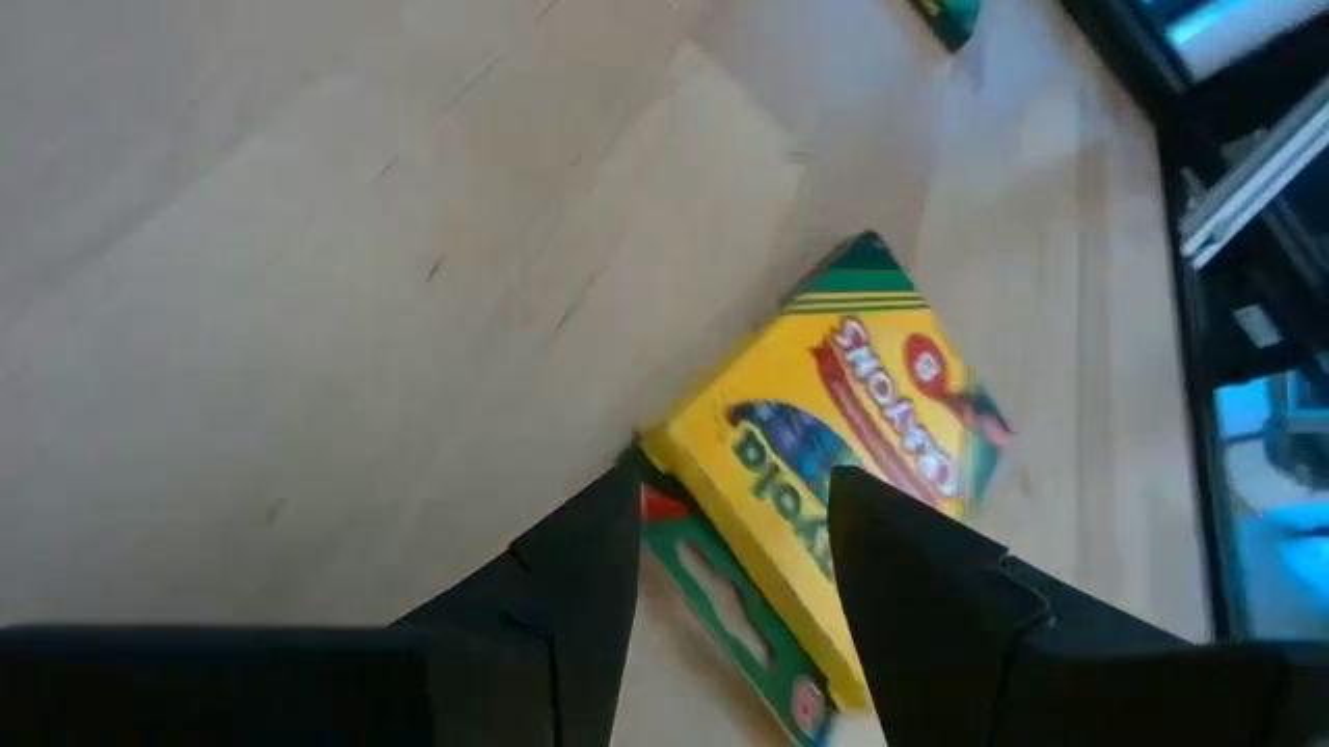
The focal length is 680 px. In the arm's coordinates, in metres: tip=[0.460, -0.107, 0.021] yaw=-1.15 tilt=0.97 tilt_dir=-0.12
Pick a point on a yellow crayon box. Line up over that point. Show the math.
Yellow crayon box: pixel (852, 391)
Where the gripper would land: (665, 519)
Offset right in the picture ≈ 0.046 m
Offset up in the picture ≈ 0.033 m
Picture right, in the arm's axes = (cos(yaw), sin(yaw)) = (cos(-1.15), sin(-1.15)) = (0.408, -0.913)
Picture up, in the arm's axes = (-sin(yaw), cos(yaw)) = (0.913, 0.408)
Move = offset right · picture right + offset up · picture up = 0.046 · (0.408, -0.913) + 0.033 · (0.913, 0.408) = (0.049, -0.029) m
New position = tip + move = (0.460, -0.107) + (0.049, -0.029) = (0.509, -0.136) m
Distance to move = √(0.049² + (-0.029)²) = 0.057 m
Lined up before moving (within 0.02 m)? 0.057 ≥ 0.02, so no
